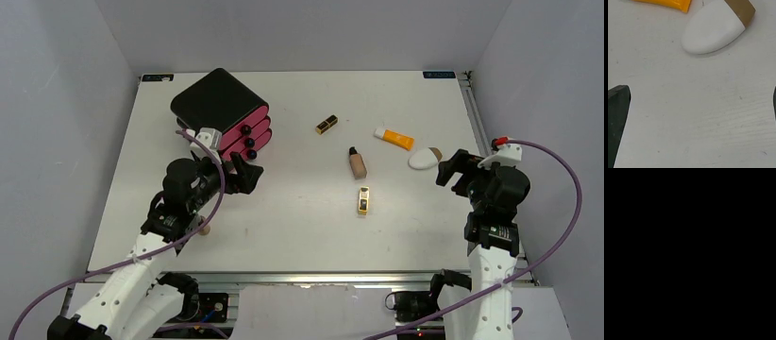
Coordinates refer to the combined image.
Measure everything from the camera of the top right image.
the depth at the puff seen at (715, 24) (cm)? 32.4cm
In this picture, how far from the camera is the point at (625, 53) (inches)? 14.9in
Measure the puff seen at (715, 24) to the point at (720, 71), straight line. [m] 0.057m
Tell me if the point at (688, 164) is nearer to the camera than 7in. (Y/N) N
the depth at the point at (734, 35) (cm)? 32.2cm
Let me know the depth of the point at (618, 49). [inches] 15.1in
